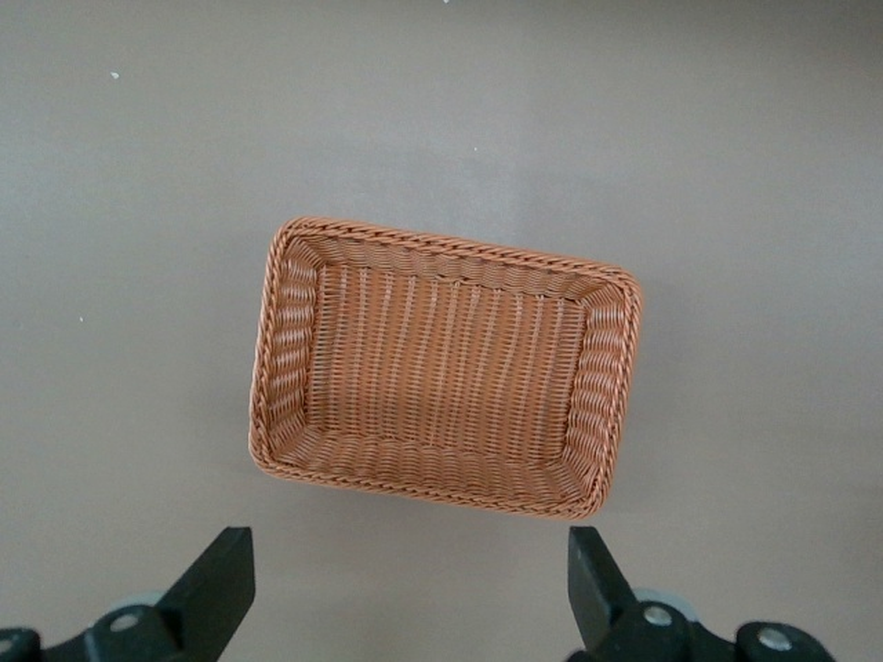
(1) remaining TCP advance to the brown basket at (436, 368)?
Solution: 39.9 centimeters
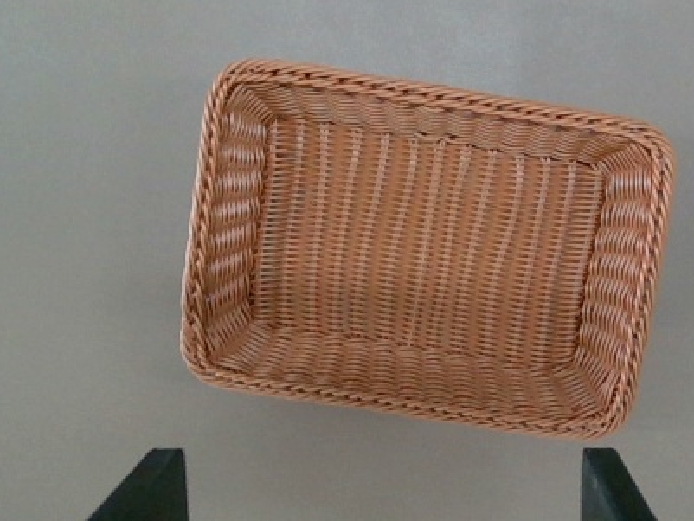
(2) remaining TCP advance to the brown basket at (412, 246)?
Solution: 39.9 centimeters
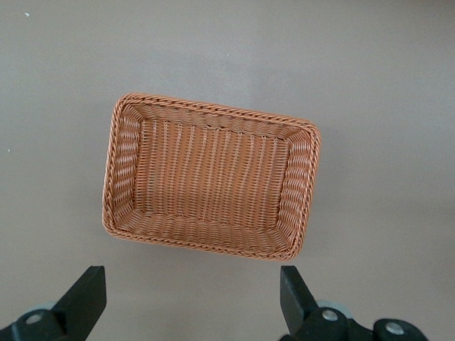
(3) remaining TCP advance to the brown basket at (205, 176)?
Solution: 39.9 centimeters
